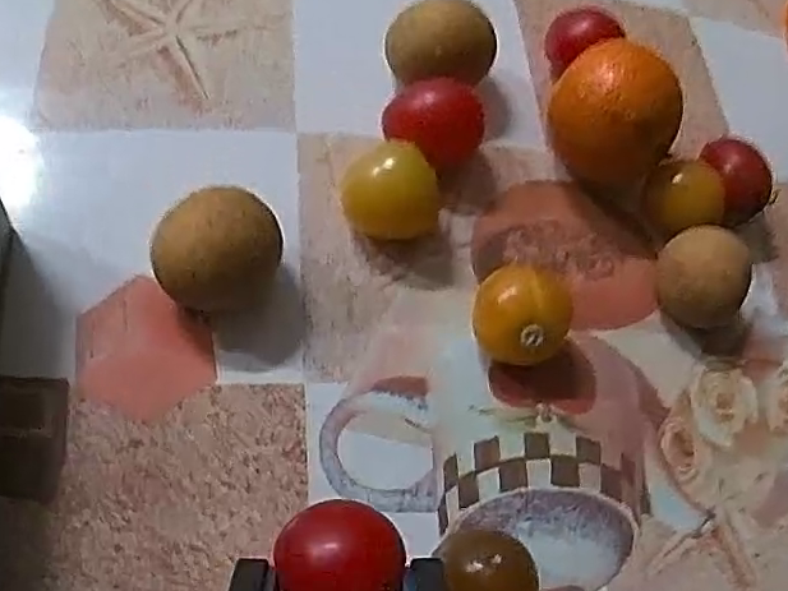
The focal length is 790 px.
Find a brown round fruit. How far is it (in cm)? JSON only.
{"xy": [216, 249], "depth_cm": 15.0}
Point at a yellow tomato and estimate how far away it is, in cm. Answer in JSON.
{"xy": [521, 318], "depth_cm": 16.0}
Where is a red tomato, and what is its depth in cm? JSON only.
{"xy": [336, 554], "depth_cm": 11.5}
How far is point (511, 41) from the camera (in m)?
0.206
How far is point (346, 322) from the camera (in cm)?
17.3
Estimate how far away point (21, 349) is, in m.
0.160
